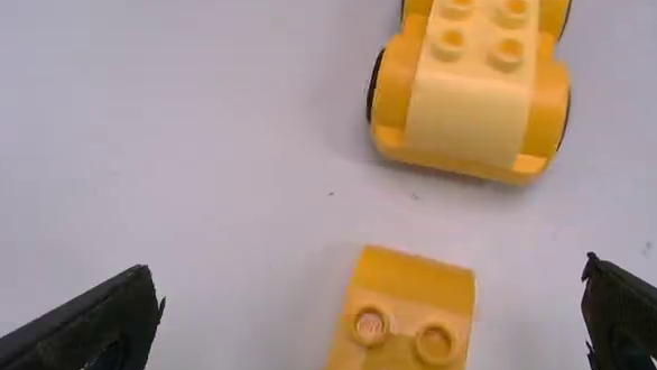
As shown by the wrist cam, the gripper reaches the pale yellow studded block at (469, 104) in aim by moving up.
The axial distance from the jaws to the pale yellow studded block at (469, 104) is 4.1 cm.
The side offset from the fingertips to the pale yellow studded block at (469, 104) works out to 2.7 cm right.
